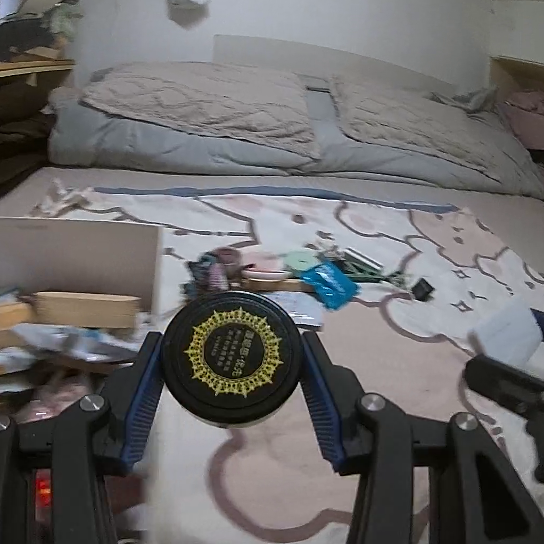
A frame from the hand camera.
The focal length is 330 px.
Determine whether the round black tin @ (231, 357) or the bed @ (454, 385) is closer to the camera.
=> The round black tin
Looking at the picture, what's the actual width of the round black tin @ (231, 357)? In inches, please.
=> 1.9 inches
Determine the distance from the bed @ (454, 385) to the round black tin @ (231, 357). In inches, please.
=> 11.9 inches
